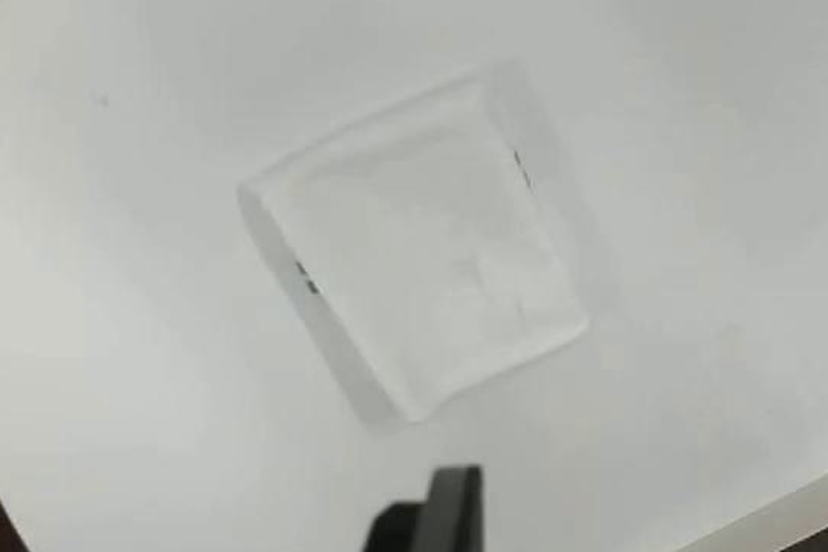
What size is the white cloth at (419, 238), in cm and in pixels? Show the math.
Real span ~ 16.1 cm
Endpoints: (358, 123), (492, 374)
Apparent span = sqrt((492 - 358)**2 + (374 - 123)**2) = 285 px
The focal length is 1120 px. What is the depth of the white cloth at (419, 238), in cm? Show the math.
Distance from the camera = focal length * real span / apparent span = 1120 * 16.1 / 285 = 63.3 cm
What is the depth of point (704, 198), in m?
0.682
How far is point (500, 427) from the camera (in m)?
0.748
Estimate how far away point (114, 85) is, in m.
0.612
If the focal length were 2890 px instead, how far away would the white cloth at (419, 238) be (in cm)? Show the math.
Distance from the camera = focal length * real span / apparent span = 2890 * 16.1 / 285 = 163.3 cm
